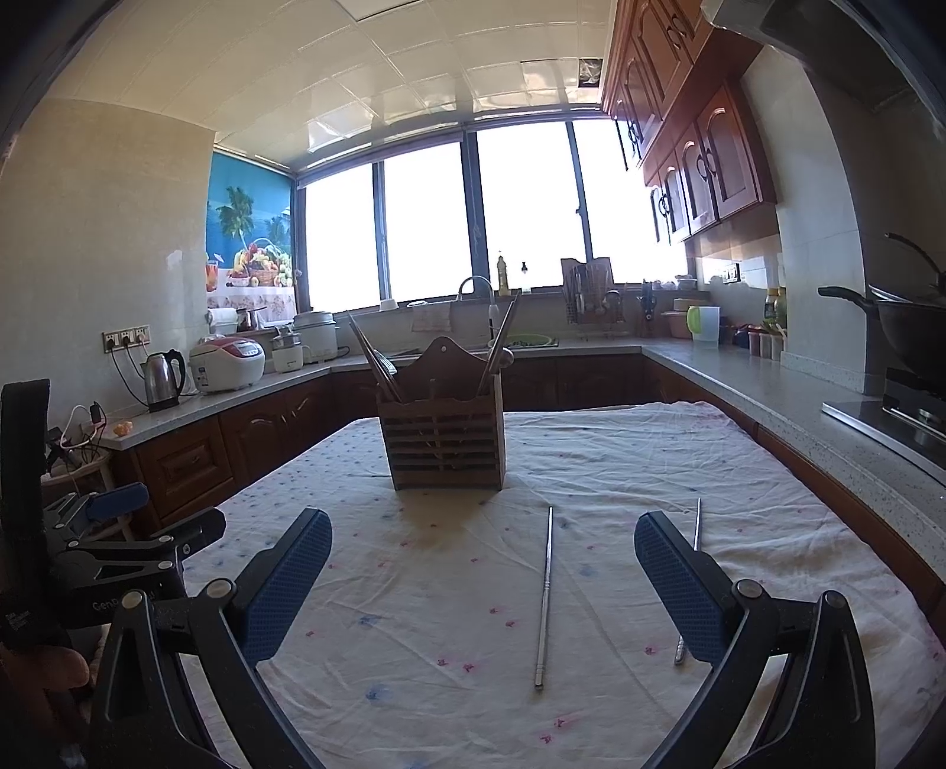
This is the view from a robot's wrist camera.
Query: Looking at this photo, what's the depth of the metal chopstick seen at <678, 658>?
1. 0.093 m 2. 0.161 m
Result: 2.
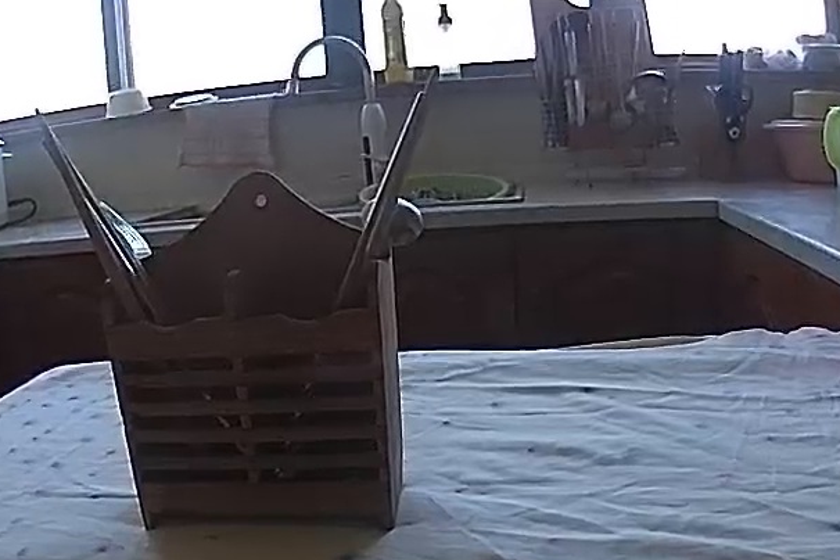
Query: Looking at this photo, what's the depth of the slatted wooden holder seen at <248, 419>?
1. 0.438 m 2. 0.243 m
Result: 1.
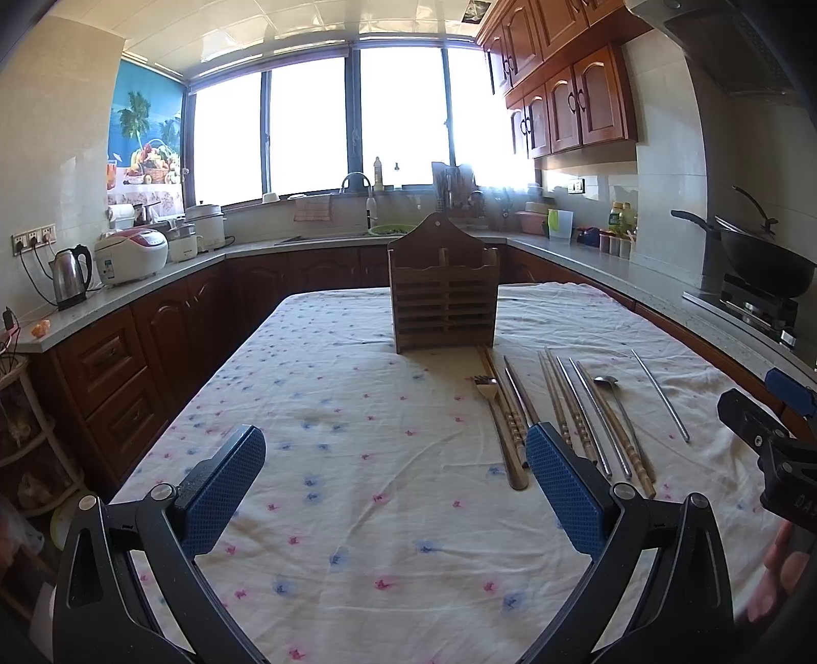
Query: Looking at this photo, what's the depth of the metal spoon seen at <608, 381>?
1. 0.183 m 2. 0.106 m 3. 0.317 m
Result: 3.
